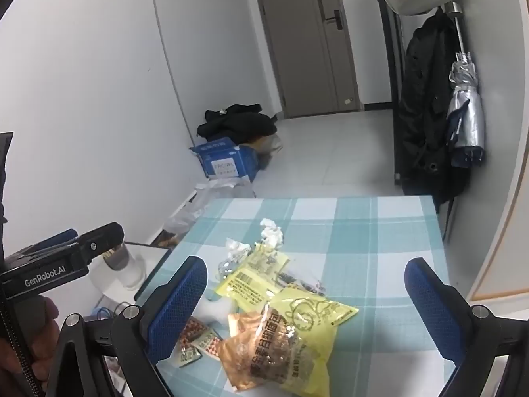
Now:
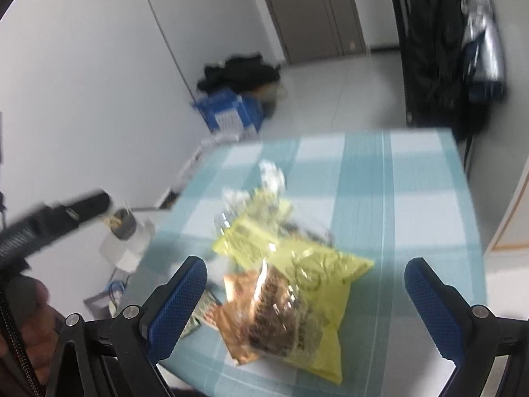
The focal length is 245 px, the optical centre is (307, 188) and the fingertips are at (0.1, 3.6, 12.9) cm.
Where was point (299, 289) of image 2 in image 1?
[295, 328]
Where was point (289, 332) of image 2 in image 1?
[285, 363]
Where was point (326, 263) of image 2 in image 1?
[319, 308]
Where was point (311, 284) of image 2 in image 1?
[306, 325]
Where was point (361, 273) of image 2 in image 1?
[347, 318]
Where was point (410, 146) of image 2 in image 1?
[395, 212]
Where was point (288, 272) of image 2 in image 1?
[286, 314]
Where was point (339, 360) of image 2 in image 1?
[327, 387]
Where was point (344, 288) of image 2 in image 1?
[332, 329]
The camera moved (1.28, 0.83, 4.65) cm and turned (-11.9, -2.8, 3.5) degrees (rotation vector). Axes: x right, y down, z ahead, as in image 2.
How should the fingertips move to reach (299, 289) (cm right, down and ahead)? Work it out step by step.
Same point in image 1: (295, 328)
Lens distortion: too large to triangulate
Depth ≈ 18.8 cm
Right of the camera ≈ -0.6 cm
Down from the camera ≈ 8.2 cm
Offset = (right, down, depth) − fingertips = (-0.6, 8.2, 18.8) − (0.1, 3.6, 12.9) = (-0.7, 4.6, 5.9) cm
Between the fingers? no
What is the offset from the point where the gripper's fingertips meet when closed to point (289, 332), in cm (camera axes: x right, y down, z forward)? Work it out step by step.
Same point in image 1: (285, 363)
Lens distortion: too large to triangulate
Depth ≈ 16.9 cm
Right of the camera ≈ -1.4 cm
Down from the camera ≈ 11.4 cm
Offset = (right, down, depth) − fingertips = (-1.4, 11.4, 16.9) − (0.1, 3.6, 12.9) = (-1.5, 7.8, 4.0) cm
Between the fingers? no
